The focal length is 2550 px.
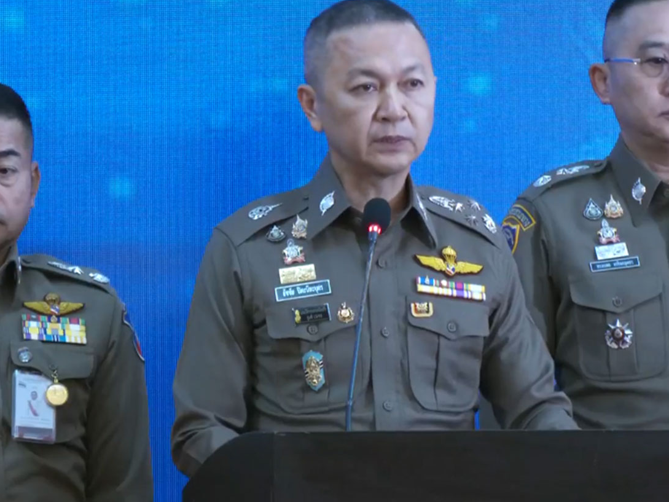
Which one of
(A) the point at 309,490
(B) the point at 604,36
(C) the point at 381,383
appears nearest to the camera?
(A) the point at 309,490

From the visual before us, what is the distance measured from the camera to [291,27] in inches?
281

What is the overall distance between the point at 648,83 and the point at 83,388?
1.58 m

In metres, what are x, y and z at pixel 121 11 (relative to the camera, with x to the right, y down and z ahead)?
(-0.59, -0.67, 7.12)

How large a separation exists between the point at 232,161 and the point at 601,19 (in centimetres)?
112

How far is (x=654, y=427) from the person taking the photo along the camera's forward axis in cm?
604

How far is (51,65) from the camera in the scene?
23.2 feet

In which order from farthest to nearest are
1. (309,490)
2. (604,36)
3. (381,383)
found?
(604,36) → (381,383) → (309,490)

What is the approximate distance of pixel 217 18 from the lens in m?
7.13

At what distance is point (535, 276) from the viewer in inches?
249

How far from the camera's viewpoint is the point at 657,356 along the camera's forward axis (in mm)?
6127

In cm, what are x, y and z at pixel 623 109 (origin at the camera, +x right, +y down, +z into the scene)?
(73, -36, 645)

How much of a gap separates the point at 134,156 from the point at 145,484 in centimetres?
118

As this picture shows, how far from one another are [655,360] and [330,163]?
92 centimetres

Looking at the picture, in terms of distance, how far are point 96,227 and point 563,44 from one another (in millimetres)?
1413

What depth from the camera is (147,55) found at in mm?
7096

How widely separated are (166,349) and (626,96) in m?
1.51

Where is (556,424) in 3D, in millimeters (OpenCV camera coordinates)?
(467, 366, 5378)

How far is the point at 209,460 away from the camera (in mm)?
4190

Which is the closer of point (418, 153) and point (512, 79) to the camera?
point (418, 153)

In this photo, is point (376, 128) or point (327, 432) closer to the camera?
point (327, 432)

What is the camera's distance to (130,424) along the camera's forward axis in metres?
6.26

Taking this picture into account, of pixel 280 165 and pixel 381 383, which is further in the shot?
pixel 280 165
